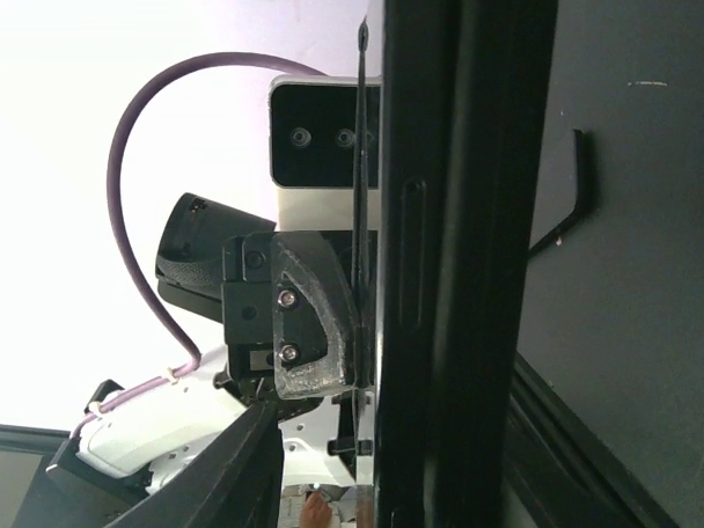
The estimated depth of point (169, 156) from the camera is 66.0 cm.
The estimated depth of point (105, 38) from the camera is 62.7 cm.
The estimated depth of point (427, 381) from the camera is 6.5 cm.
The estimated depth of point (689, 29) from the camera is 24.0 cm.
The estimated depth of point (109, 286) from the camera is 71.5 cm.
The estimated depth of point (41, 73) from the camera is 63.9 cm.
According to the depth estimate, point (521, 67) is 5.4 cm from the camera.
